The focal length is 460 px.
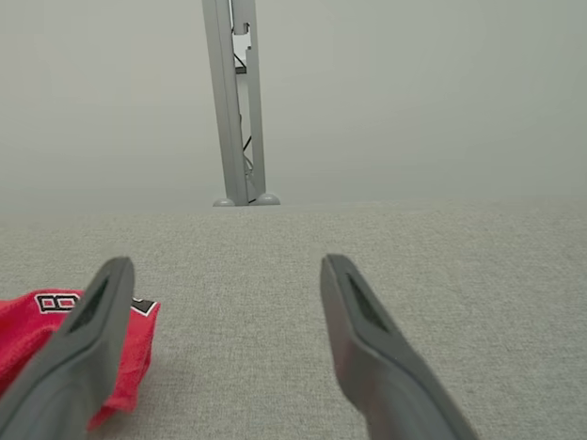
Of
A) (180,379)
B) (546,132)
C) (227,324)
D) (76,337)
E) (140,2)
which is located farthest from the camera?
(546,132)

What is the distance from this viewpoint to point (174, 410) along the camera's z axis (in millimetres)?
226

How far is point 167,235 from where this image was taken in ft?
1.30

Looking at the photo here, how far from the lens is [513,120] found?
0.71 metres

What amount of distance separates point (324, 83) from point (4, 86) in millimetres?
485

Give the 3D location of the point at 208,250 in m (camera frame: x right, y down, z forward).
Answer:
(-0.069, 0.025, 0.366)

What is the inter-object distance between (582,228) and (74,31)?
2.120 feet

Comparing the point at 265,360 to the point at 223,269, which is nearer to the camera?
the point at 265,360

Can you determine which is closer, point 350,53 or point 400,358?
point 400,358

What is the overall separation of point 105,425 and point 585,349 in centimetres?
25.7

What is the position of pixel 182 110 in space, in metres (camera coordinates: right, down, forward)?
(-0.168, -0.166, 0.690)

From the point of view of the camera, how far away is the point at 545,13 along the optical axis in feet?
2.12

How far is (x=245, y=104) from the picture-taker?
2.298ft

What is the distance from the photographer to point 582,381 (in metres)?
0.25

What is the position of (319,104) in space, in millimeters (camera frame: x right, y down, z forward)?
(35, -169, 701)

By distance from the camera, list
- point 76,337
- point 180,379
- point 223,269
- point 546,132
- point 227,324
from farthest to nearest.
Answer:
1. point 546,132
2. point 223,269
3. point 227,324
4. point 180,379
5. point 76,337

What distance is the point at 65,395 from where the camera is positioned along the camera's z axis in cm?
6.6

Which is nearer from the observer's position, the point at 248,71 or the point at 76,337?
the point at 76,337

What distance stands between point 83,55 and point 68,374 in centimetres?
69.1

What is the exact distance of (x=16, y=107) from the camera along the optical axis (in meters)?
0.67

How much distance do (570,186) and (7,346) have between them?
0.79 meters

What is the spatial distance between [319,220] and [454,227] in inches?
4.31

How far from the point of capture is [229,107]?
0.69 meters
